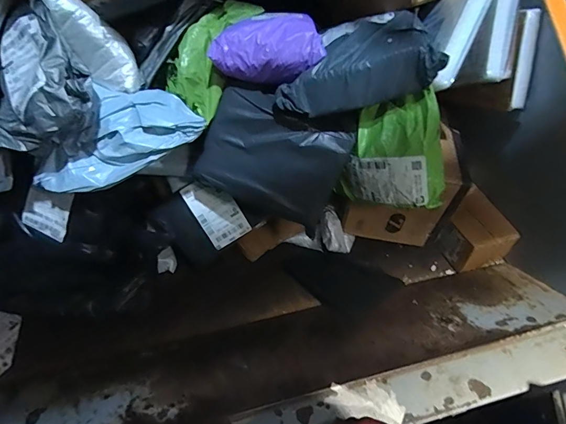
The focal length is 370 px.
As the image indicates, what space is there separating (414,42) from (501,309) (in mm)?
446

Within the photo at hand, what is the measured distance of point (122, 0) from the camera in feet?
1.540

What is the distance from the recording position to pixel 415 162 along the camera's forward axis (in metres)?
0.493

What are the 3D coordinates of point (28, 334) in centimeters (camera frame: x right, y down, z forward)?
(-45.1, 21.7, 65.8)

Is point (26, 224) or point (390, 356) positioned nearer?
point (390, 356)

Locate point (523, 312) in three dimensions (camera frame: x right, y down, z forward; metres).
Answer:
(0.387, 0.161, 0.597)

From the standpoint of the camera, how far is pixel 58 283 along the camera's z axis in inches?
23.02

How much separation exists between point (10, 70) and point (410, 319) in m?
0.672

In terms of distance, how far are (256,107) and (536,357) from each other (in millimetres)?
540

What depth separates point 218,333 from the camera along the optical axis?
636 mm

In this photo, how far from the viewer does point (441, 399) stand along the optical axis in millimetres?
496

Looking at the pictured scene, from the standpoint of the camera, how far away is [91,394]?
1.772 feet

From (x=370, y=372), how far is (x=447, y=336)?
0.140 metres

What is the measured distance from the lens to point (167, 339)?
0.634 m

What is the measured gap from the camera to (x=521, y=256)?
0.756 m

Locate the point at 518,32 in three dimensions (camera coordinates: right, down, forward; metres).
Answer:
(0.358, -0.274, 0.565)

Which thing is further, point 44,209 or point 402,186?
point 44,209

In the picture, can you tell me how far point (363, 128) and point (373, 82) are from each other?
0.265 ft

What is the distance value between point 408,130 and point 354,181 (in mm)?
120

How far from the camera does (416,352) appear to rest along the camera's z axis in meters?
0.545
